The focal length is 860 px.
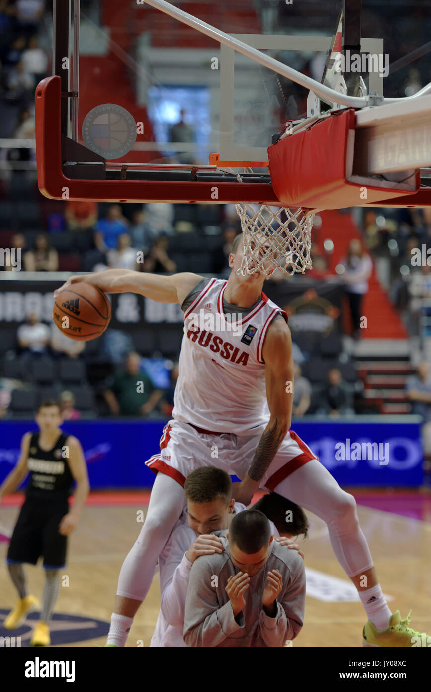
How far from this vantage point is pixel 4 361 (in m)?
11.0

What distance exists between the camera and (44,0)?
621 centimetres

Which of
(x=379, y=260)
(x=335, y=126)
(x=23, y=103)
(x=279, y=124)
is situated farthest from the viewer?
(x=379, y=260)

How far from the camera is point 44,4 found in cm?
630

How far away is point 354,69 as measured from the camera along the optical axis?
4.00 meters

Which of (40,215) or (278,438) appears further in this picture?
(40,215)

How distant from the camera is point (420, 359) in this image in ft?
43.3

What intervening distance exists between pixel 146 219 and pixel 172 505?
8.26m

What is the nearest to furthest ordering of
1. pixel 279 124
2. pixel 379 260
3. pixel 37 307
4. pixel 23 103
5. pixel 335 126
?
1. pixel 335 126
2. pixel 279 124
3. pixel 23 103
4. pixel 37 307
5. pixel 379 260

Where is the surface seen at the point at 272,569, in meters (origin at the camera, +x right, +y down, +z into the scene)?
(0.27, 1.07, 4.14)

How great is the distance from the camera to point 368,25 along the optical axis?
13.8 feet

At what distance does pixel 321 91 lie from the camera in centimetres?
366

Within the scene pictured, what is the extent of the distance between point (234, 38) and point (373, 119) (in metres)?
1.06

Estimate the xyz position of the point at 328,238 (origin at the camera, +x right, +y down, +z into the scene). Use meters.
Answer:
(1.81, -1.71, 13.80)

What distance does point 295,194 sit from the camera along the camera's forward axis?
13.1ft

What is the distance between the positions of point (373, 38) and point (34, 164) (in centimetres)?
912

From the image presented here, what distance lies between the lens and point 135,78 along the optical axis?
14.9 ft

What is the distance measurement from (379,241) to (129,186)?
1003 centimetres

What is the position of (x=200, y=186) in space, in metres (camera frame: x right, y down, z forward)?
(-0.07, -0.76, 4.14)

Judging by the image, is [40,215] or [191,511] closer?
[191,511]

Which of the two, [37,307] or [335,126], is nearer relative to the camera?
[335,126]

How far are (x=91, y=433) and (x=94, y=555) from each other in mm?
2420

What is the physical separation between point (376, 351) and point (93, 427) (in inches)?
196
